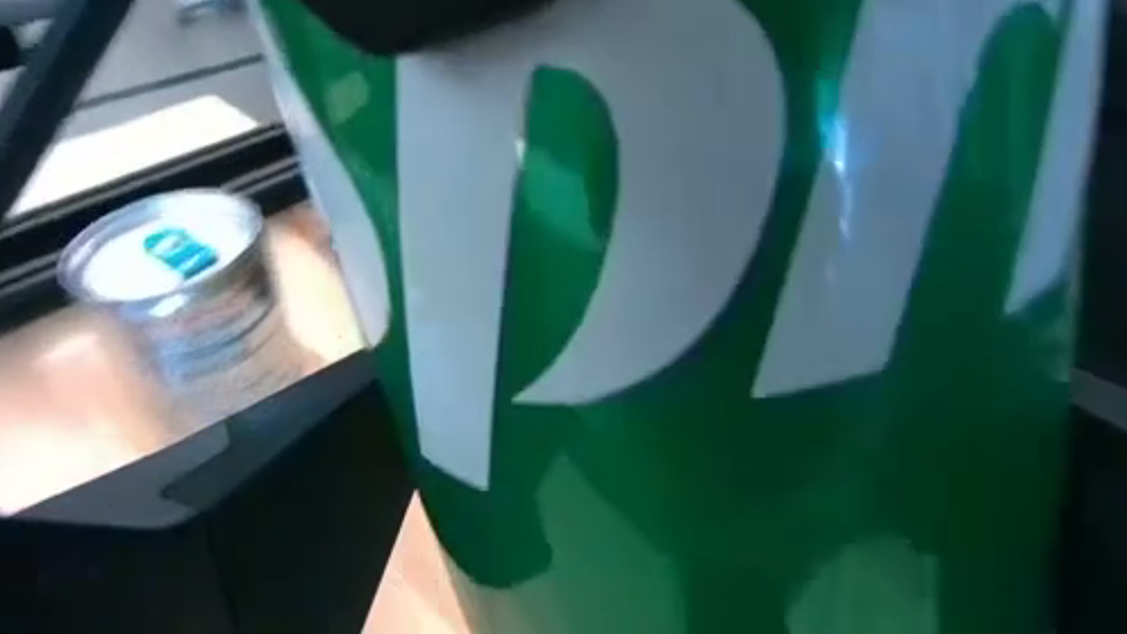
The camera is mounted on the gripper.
Give me the width of the can at (162, 267), please. (in centimeters) Round it.
6
Who's closer to the camera, the slim canned beverage at (719, 182) or the can at (162, 267)?
slim canned beverage
